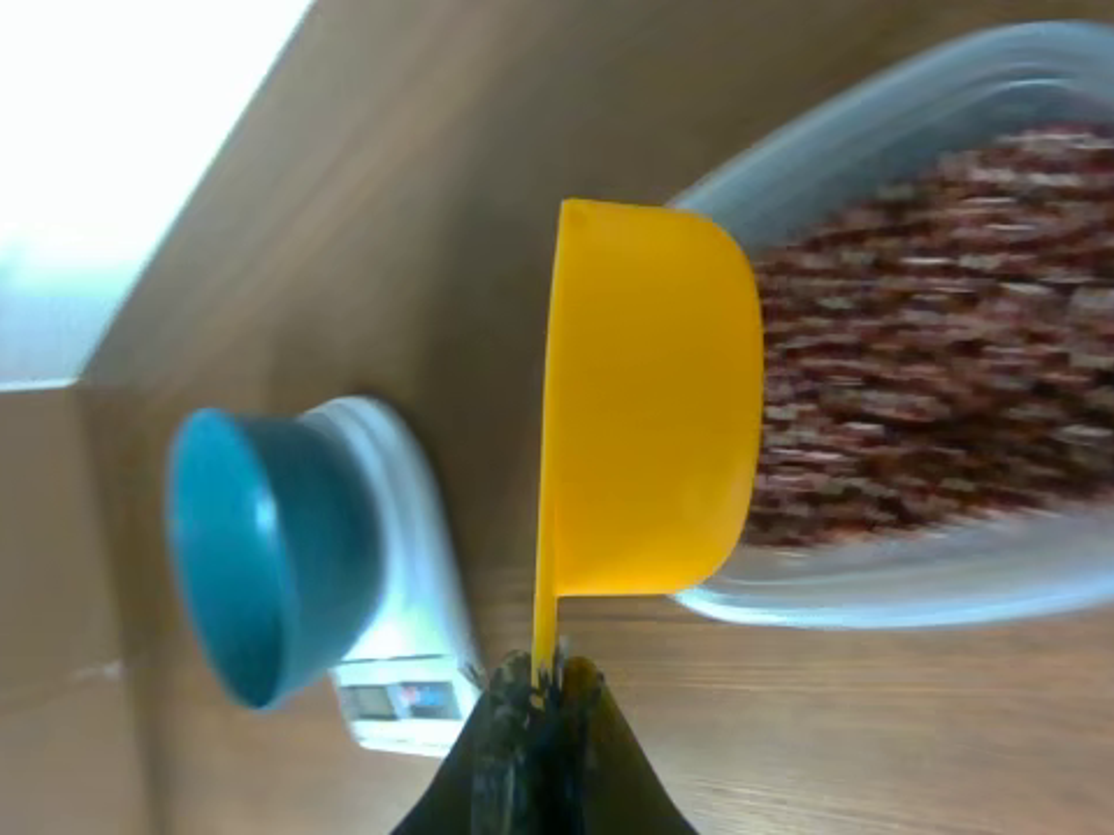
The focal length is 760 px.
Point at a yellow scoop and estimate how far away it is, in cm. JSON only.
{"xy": [653, 369], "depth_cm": 10.3}
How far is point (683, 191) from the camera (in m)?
0.294
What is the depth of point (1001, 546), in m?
0.191
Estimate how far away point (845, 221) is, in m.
0.203
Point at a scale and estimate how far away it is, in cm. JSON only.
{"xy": [407, 692], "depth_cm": 44.8}
